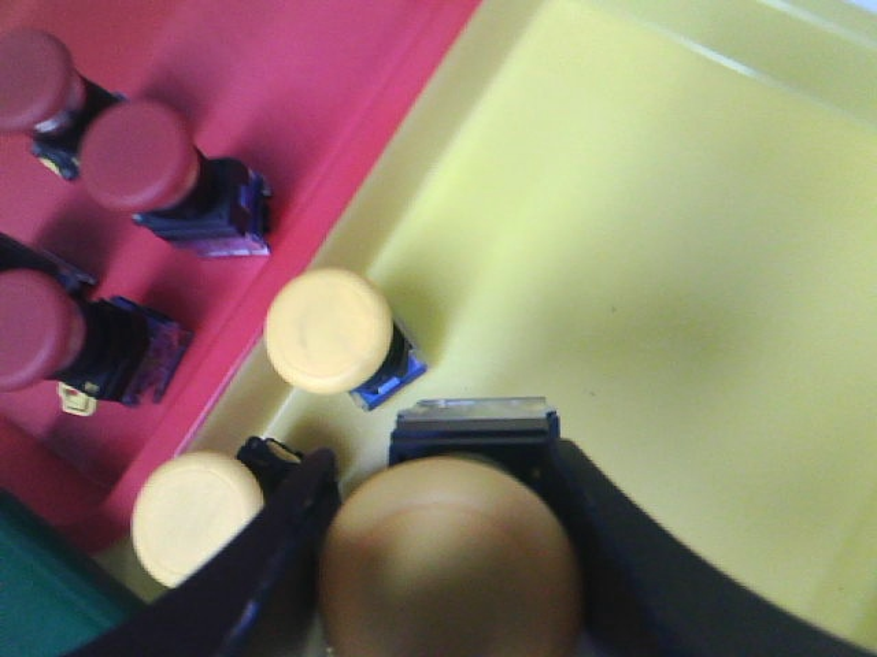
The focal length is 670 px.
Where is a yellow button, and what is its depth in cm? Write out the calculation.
Location: (330, 318)
Opposite edges: (308, 390), (348, 271)
Size in the image = sqrt((348 - 308)^2 + (390 - 271)^2) = 126 px
True size: about 3.8 cm
Depth = focal length * true size / size in the image = 670 * 3.8 / 126 = 20.2 cm
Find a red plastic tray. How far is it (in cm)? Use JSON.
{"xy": [296, 88], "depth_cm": 29.6}
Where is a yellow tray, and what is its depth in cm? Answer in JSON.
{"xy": [613, 219], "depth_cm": 26.9}
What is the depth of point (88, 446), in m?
0.28
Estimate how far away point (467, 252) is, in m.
0.28
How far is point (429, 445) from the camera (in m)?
0.11
